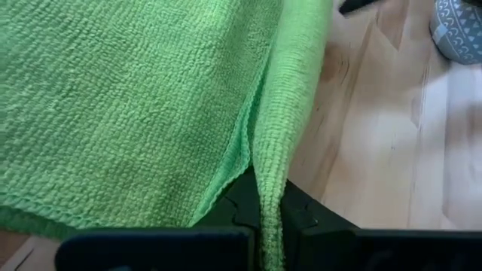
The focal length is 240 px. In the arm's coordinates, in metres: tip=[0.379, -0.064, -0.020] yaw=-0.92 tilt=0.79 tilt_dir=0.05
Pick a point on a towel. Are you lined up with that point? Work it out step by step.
Towel: pixel (273, 184)
Going straight down, the gripper lands at: (258, 181)
Offset right in the picture ≈ -0.012 m (measured parallel to the ground, though from here the point appears right of the landing spot)
Offset up in the picture ≈ -0.005 m
Picture right, in the arm's axes = (cos(yaw), sin(yaw)) = (cos(-0.92), sin(-0.92)) = (0.606, -0.796)
Picture up, in the arm's axes = (-sin(yaw), cos(yaw)) = (0.796, 0.606)
Move = offset right · picture right + offset up · picture up = -0.012 · (0.606, -0.796) + (-0.005) · (0.796, 0.606) = (-0.011, 0.007) m
Goal = tip + move = (0.379, -0.064) + (-0.011, 0.007) = (0.368, -0.057) m
Length of the move = √((-0.011)² + 0.007²) = 0.013 m
Lined up (within 0.02 m)? 0.013 < 0.02, so yes
